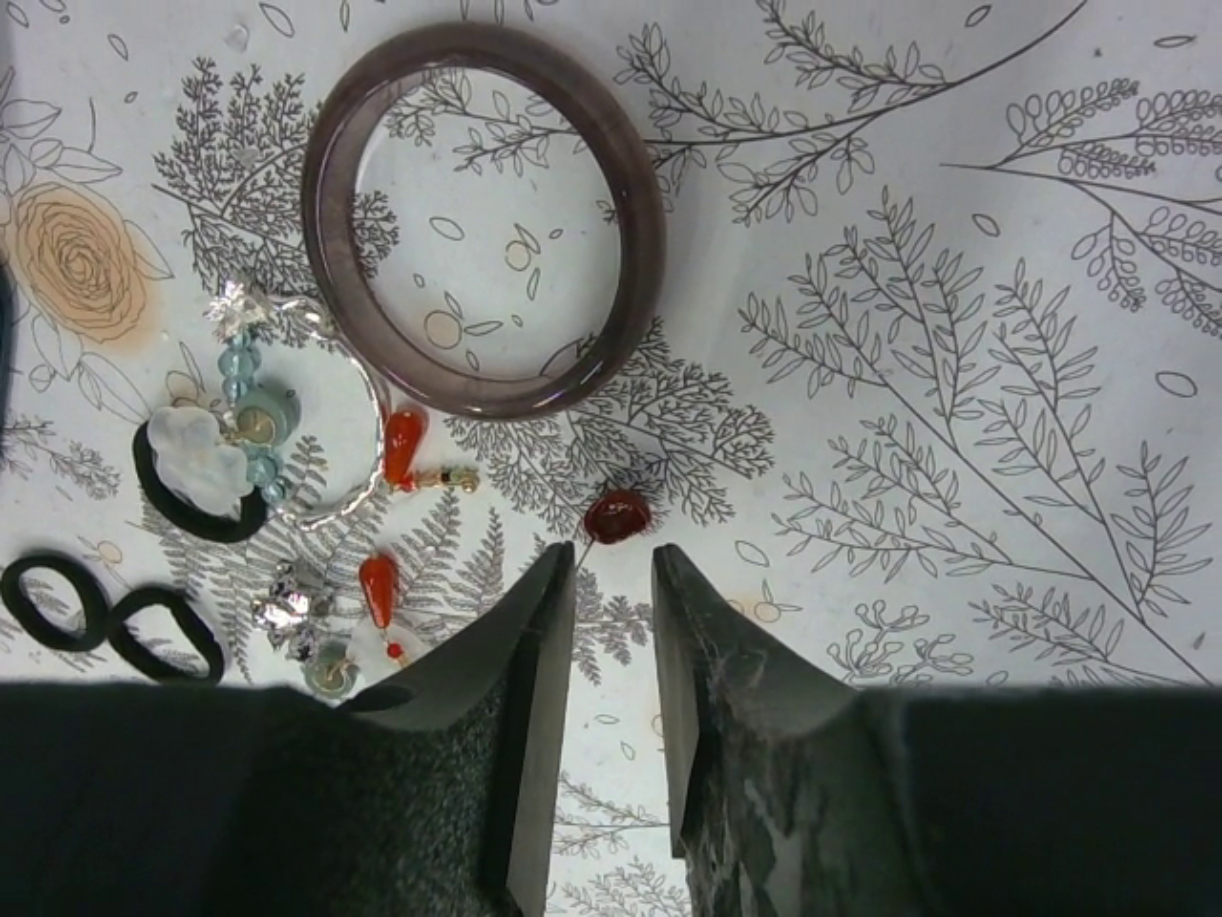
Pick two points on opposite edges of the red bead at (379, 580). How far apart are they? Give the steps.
True size ≈ 2.0 cm
Opposite edges: (379, 554), (379, 627)
Size in the image = 627 − 554 = 73 px
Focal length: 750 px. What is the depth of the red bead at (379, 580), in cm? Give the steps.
Distance = focal length × true size ÷ size in the image = 750 × 2.0 ÷ 73 = 20.5 cm
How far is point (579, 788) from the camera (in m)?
0.23
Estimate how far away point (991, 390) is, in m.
0.15
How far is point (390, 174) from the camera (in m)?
0.16
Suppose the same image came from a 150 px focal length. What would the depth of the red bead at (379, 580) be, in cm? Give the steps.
Distance = focal length × true size ÷ size in the image = 150 × 2.0 ÷ 73 = 4.1 cm
